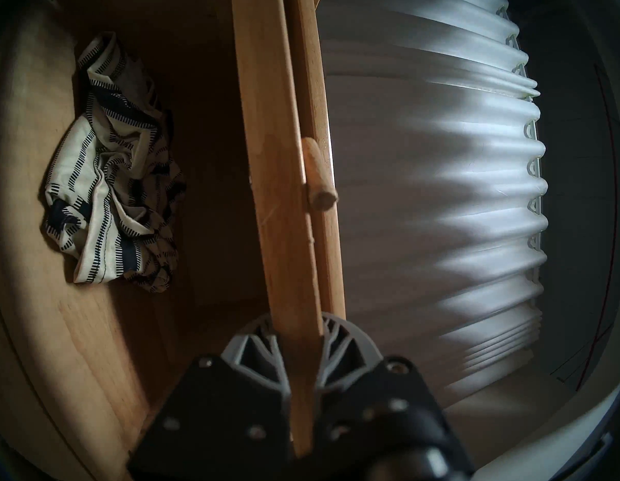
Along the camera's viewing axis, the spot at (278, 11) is 7.7 cm out.
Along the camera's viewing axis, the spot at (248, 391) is 6.7 cm out.
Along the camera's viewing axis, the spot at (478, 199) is 129.0 cm out.
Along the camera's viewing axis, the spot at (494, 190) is 130.2 cm out.
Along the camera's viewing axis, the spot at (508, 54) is 119.8 cm out.
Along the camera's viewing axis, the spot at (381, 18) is 97.8 cm out.
